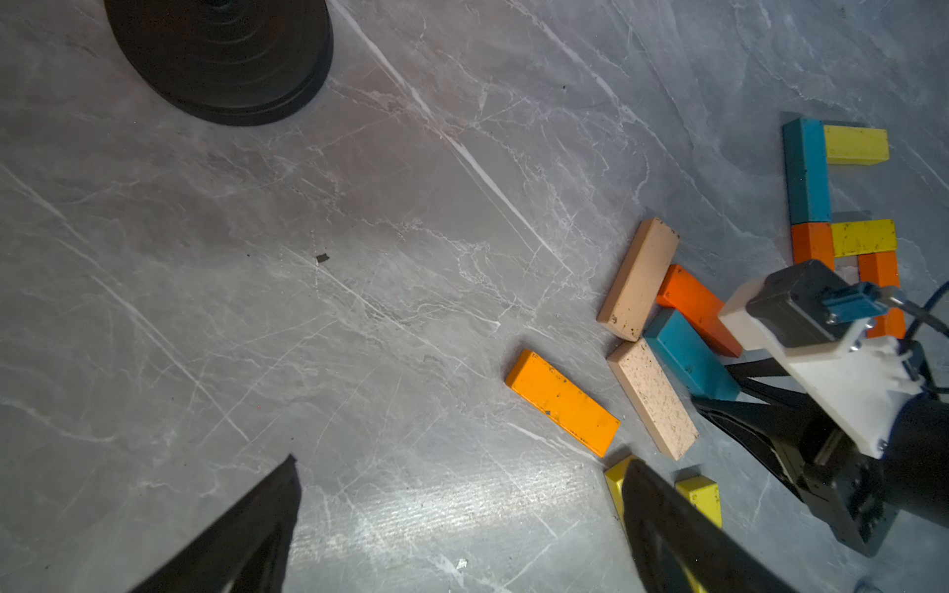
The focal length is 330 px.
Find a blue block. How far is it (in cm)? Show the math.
Location: (673, 340)
Endpoints: (674, 374), (707, 347)
Apparent size = √((707 - 674)² + (374 - 347)²) = 43 px
Physical size ≈ 3.4 cm
Distance = focal length × physical size / apparent size = 330 × 3.4 / 43 = 26.1 cm
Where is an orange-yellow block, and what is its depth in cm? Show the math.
Location: (535, 379)
Endpoints: (515, 364), (612, 439)
Apparent size = √((612 - 515)² + (439 - 364)²) = 123 px
Physical size ≈ 8.8 cm
Distance = focal length × physical size / apparent size = 330 × 8.8 / 123 = 23.6 cm
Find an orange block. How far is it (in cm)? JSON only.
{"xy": [683, 293], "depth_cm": 25.9}
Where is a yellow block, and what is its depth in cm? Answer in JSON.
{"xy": [855, 145], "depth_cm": 32.1}
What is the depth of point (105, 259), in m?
0.181
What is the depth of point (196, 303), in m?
0.190
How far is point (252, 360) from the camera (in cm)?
19.6
